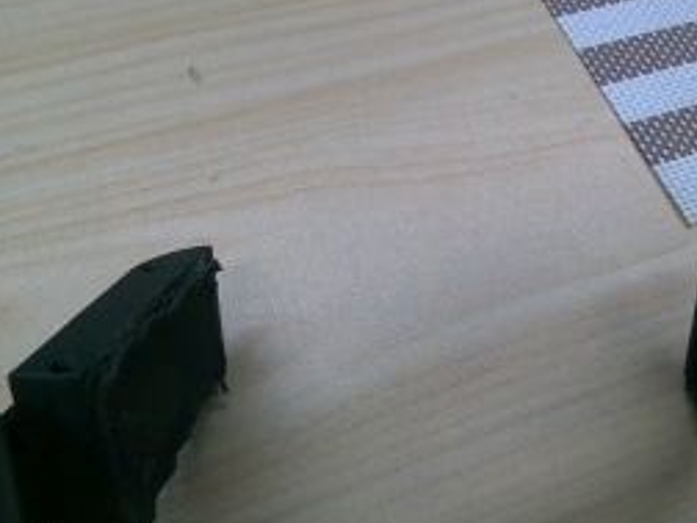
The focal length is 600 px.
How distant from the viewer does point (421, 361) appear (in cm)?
10.2

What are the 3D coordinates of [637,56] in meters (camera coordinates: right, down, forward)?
(0.065, -0.046, 0.128)

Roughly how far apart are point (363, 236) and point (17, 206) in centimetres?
6.8

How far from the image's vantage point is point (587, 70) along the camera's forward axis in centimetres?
12.8

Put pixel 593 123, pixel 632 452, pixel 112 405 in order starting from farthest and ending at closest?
pixel 593 123, pixel 632 452, pixel 112 405

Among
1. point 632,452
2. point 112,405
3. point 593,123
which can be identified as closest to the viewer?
point 112,405

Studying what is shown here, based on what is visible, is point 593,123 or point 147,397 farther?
point 593,123

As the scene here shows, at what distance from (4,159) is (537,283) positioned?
0.109m

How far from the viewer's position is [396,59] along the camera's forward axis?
0.437 feet

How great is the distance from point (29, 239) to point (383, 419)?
0.247 ft

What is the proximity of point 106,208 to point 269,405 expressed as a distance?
0.052 m

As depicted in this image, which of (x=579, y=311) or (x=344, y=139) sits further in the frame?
(x=344, y=139)

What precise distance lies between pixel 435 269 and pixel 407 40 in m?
0.059

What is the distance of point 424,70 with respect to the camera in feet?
0.430

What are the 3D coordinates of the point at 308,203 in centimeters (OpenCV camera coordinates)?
(-0.7, -1.1, 11.8)

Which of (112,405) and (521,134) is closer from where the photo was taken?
(112,405)

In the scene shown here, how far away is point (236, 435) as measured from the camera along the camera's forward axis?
9.9 cm

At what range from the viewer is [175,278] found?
0.262ft

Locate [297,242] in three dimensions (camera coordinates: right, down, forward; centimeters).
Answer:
(-0.9, -0.4, 11.4)

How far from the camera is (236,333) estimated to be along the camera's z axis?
107 millimetres

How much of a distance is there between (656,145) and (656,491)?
6.8 centimetres

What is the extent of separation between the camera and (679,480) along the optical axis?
8.9 centimetres

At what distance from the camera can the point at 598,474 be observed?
0.091m
